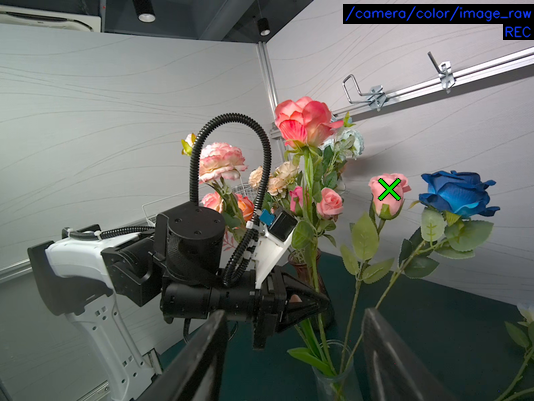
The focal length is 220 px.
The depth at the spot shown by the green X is 307 millimeters.
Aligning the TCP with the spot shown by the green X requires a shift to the right.
